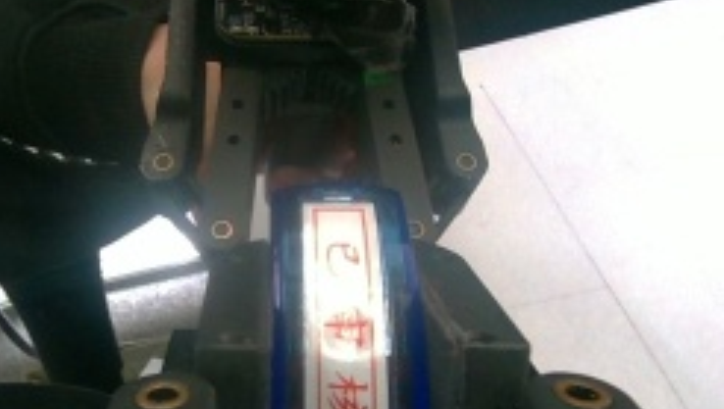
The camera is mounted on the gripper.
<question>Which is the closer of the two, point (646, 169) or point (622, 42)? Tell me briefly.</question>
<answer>Point (646, 169), by the look of it.</answer>
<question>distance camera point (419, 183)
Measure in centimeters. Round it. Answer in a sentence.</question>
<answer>I'd say 15 centimeters.</answer>
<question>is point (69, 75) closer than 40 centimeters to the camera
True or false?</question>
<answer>true</answer>
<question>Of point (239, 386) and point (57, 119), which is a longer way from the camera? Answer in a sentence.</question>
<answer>Point (57, 119) is further.</answer>
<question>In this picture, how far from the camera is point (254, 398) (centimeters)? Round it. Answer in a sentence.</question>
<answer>Point (254, 398) sits about 7 centimeters away.</answer>
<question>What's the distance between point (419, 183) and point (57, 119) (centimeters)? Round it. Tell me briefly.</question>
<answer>Close to 18 centimeters.</answer>
